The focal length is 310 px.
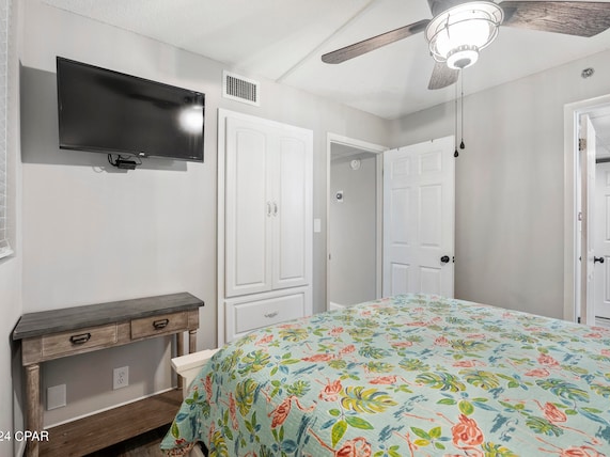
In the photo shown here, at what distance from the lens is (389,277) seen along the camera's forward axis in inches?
143

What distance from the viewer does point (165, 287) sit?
227cm

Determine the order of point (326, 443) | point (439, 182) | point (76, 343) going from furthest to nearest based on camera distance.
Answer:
point (439, 182) → point (76, 343) → point (326, 443)

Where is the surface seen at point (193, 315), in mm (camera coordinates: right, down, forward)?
(-740, 583, 2084)

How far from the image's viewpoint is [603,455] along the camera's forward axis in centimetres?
63

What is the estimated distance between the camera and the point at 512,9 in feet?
4.32

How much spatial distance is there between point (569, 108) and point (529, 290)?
1.55 metres

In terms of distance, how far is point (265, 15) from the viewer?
77.2 inches

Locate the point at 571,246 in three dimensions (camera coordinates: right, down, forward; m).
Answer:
(2.15, 0.14, 2.43)

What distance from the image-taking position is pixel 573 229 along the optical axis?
7.93 ft

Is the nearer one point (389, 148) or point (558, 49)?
point (558, 49)

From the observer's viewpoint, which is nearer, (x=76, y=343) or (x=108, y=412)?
(x=76, y=343)

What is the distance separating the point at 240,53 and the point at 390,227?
2.35 m

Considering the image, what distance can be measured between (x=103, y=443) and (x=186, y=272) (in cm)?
109

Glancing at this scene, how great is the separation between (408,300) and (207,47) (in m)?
2.33

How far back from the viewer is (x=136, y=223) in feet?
7.11

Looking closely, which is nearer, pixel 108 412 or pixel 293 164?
pixel 108 412

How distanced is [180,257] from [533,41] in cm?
303

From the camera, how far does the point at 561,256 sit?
2.49 meters

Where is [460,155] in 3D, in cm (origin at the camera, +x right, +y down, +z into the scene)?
(162, -76, 314)

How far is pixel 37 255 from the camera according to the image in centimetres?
185

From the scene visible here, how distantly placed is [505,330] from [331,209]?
3.51 m

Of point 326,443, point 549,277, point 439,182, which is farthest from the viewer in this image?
point 439,182
